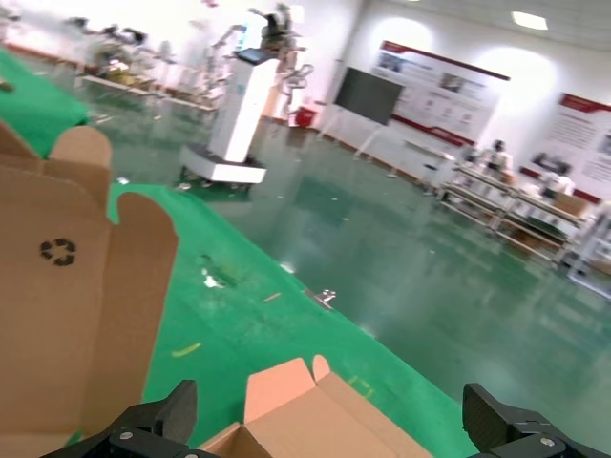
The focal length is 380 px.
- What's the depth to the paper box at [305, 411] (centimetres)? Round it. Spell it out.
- Forty-eight centimetres.
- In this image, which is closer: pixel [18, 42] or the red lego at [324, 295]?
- Not in view.
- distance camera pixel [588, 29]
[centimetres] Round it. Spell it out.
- Four hundred seventy-eight centimetres.
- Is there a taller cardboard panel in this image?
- Yes.
